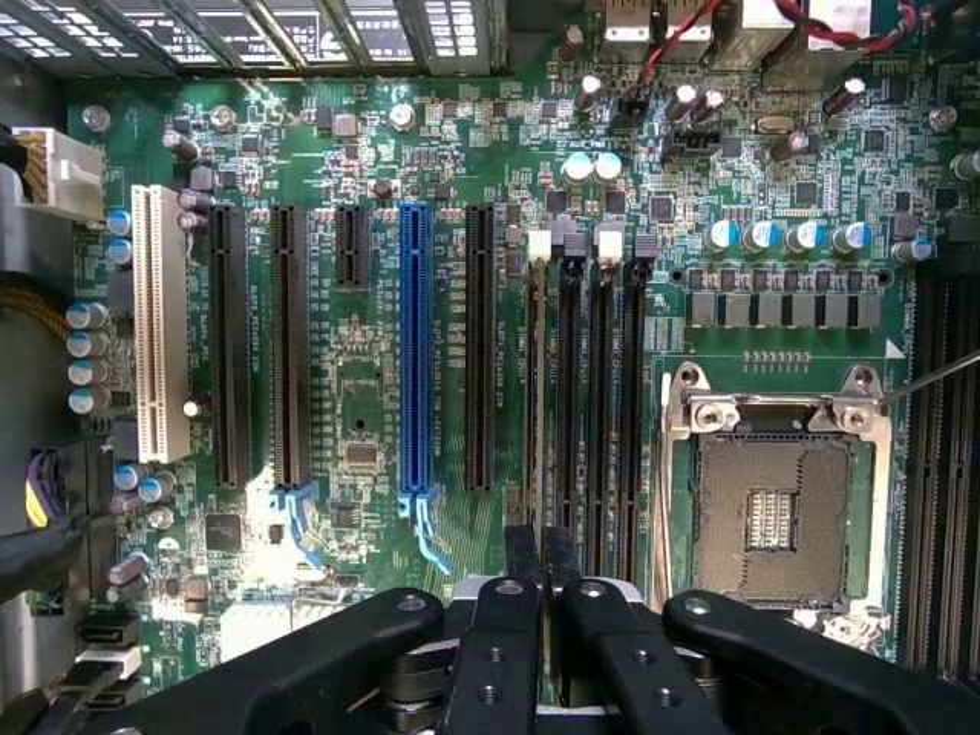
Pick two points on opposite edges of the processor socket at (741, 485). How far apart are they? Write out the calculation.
Actual size ≈ 7.7 cm
Endpoints: (657, 484), (888, 489)
Apparent size = √((888 - 657)² + (489 - 484)²) = 231 px
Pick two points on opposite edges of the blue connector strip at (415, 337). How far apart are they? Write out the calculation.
Actual size ≈ 8.9 cm
Endpoints: (415, 204), (417, 495)
Apparent size = √((417 - 415)² + (495 - 204)²) = 291 px
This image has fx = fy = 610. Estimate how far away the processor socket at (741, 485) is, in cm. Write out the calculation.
Distance = focal length · actual size / apparent size = 610 · 7.7 / 231 = 20.3 cm
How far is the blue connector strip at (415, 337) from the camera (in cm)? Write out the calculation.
Distance = focal length · actual size / apparent size = 610 · 8.9 / 291 = 18.7 cm
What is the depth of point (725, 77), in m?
0.187
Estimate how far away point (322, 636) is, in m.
0.092
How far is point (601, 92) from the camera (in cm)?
18.6
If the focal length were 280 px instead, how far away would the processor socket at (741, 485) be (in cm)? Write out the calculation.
Distance = focal length · actual size / apparent size = 280 · 7.7 / 231 = 9.3 cm
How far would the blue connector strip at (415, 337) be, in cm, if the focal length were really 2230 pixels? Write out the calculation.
Distance = focal length · actual size / apparent size = 2230 · 8.9 / 291 = 68.2 cm
